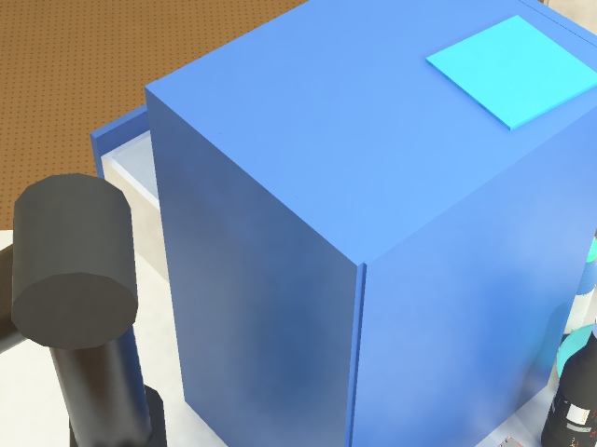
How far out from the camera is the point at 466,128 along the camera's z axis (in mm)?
894

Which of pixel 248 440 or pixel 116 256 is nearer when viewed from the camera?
pixel 116 256

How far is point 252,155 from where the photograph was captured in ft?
2.856

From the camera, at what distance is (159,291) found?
139.8 centimetres

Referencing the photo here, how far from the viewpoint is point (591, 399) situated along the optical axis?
3.722 feet

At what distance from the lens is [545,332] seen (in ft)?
3.877

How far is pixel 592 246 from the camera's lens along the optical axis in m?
1.252

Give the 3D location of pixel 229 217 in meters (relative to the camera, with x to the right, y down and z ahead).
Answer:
(-0.058, -0.005, 0.925)

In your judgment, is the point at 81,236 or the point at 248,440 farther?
the point at 248,440

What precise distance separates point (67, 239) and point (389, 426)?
0.368 m

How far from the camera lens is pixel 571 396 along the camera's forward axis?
114.8 centimetres

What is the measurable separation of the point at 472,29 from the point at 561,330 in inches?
15.75

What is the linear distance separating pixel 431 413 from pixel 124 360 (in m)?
0.319

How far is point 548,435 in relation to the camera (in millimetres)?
1224

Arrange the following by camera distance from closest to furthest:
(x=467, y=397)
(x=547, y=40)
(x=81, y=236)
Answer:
(x=81, y=236) → (x=547, y=40) → (x=467, y=397)

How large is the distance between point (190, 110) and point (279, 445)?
389 mm

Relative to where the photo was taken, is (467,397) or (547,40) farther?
(467,397)

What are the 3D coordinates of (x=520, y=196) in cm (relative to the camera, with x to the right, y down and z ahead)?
(18.7, -2.3, 91.6)

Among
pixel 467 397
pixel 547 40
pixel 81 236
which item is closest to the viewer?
pixel 81 236

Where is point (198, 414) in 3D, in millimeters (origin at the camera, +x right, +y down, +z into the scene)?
(-118, 225, 1274)

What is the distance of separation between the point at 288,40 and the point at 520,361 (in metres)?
0.453

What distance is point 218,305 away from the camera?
41.26 inches

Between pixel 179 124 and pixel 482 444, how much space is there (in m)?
0.573
